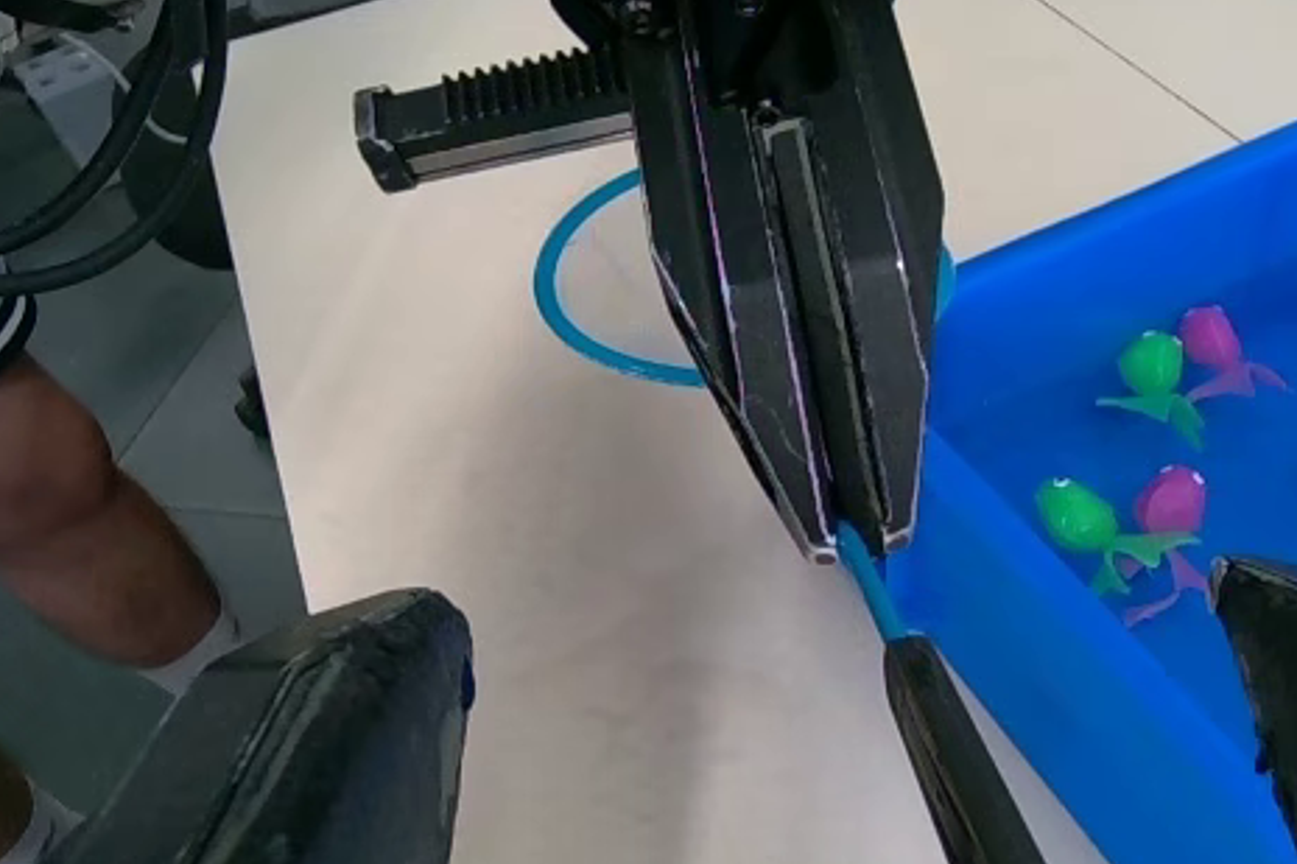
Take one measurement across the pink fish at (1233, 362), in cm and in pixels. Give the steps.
Actual span: about 2.3 cm
Edges: (1229, 318), (1237, 396)
Apparent span = sqrt((1237 - 1229)^2 + (396 - 318)^2) = 78 px
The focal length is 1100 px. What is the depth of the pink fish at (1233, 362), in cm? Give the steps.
Depth = focal length * actual span / apparent span = 1100 * 2.3 / 78 = 32.4 cm
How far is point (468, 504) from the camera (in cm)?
34.9
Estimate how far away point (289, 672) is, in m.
0.07
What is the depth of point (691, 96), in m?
0.14
